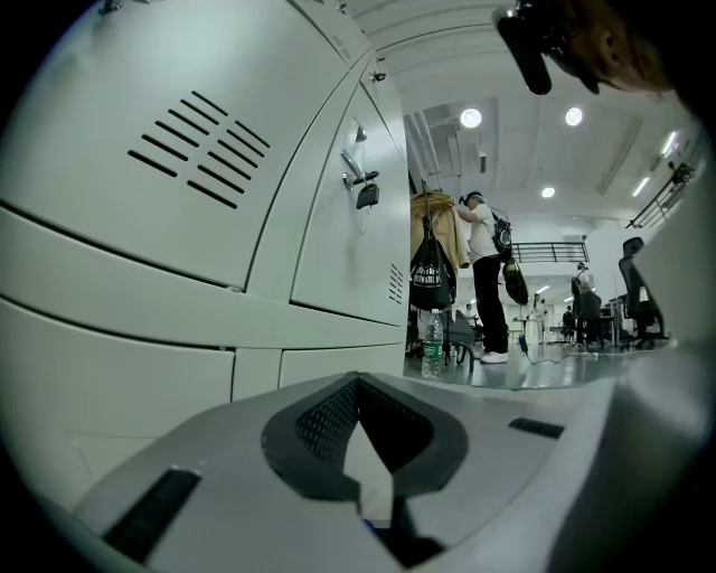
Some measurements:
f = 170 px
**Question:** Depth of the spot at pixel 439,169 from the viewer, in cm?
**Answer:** 410.6 centimetres

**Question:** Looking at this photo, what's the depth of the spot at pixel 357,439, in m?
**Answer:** 0.173 metres

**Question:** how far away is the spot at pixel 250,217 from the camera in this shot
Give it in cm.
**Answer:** 8.4 centimetres

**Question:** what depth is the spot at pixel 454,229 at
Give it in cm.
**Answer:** 130.2 centimetres

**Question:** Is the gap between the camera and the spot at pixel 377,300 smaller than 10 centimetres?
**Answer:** nope

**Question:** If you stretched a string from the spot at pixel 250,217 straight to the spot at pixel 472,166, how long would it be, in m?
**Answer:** 6.282 metres

